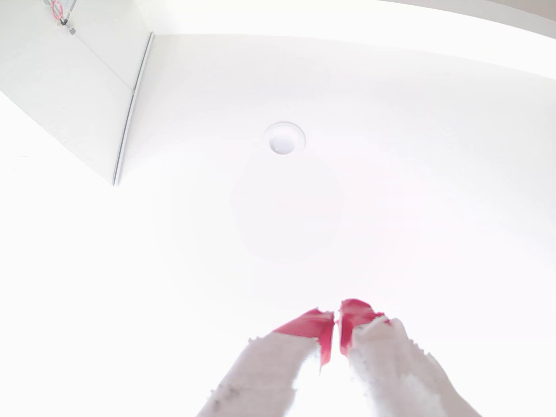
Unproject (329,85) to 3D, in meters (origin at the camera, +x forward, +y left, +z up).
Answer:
(0.584, -0.064, 0.155)

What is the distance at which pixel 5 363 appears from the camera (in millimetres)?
553

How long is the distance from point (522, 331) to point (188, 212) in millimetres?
432

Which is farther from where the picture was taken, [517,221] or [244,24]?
[244,24]

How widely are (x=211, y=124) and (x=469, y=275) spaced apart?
0.365 m

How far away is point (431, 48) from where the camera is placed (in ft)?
1.896

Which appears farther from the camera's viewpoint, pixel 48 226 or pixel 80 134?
pixel 48 226

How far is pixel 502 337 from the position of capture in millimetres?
493

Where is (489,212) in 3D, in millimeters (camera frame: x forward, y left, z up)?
(528, -254, -3)

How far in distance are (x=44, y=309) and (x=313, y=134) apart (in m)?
0.426

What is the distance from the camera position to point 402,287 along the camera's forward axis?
0.519m

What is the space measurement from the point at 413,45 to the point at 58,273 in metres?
0.562

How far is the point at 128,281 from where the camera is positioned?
55.5cm

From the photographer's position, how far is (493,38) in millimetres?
529

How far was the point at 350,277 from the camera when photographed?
0.528 m

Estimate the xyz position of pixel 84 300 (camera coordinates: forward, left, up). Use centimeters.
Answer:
(55.6, 25.0, -11.6)

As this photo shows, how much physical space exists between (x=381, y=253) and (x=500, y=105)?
260 mm

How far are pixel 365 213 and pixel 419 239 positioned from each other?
2.73 inches

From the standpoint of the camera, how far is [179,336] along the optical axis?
0.534m

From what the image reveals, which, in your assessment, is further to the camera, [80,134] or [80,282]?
[80,282]

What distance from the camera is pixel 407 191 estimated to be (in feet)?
1.782
